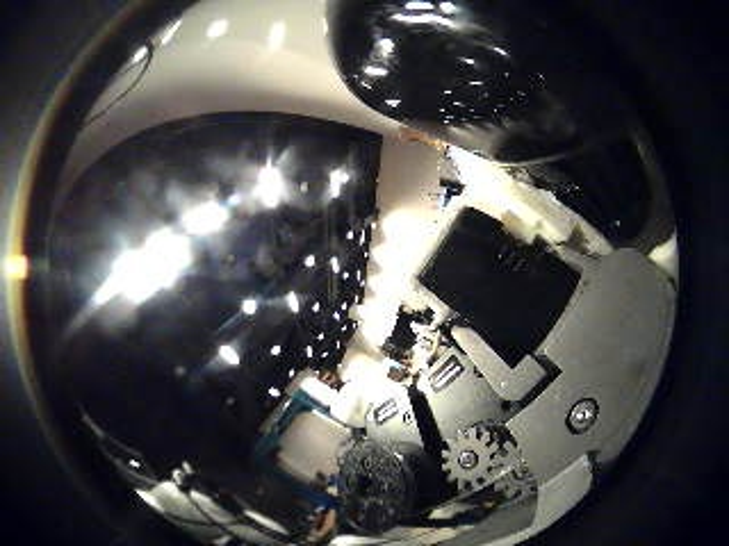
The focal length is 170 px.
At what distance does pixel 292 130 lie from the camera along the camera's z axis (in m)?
2.71

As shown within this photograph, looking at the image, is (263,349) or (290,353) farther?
(290,353)

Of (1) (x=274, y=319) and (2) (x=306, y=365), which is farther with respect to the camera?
(2) (x=306, y=365)

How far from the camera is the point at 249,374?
3.65 m

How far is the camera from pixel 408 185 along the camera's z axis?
512.3 centimetres

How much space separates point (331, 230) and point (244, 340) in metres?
3.67

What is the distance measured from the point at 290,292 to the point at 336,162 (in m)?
3.62

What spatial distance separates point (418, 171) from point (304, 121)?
11.603ft

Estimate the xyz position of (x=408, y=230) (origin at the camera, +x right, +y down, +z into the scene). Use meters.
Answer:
(1.588, -1.294, 5.645)

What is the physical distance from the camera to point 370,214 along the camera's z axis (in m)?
6.19

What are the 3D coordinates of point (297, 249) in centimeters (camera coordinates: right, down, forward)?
(-159.1, -49.3, 408.2)

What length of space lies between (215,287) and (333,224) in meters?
3.38

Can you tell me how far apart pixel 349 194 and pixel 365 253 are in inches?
101.61

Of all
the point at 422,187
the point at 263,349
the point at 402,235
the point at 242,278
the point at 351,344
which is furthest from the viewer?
the point at 351,344

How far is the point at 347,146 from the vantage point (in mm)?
4093

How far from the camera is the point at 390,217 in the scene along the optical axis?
5955 millimetres

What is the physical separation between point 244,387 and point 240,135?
19.021 ft

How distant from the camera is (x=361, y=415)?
369mm

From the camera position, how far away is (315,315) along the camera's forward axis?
5.47 metres

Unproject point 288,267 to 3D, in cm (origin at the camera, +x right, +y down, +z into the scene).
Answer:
(-180.6, -4.4, 403.2)

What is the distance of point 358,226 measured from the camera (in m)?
5.85

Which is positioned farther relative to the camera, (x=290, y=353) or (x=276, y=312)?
(x=290, y=353)

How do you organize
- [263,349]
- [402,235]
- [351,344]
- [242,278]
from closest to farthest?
[242,278] → [263,349] → [402,235] → [351,344]
